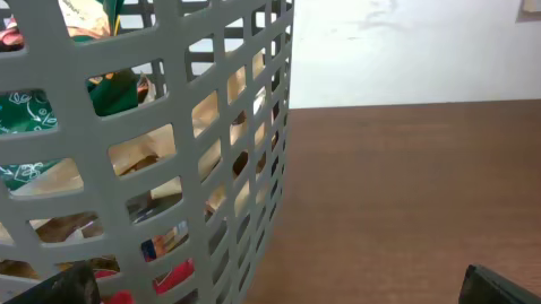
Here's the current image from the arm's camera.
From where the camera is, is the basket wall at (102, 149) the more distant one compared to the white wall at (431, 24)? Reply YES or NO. NO
